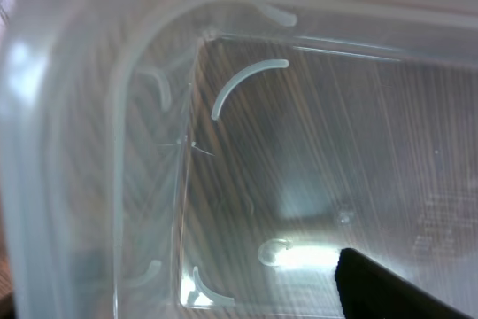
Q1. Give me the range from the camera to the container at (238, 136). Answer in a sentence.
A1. The picture puts the container at a depth of 13 centimeters.

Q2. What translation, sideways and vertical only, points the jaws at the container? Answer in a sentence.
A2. To face the container head-on, the hand should translate 1 centimeter to the right and 2 centimeters up.

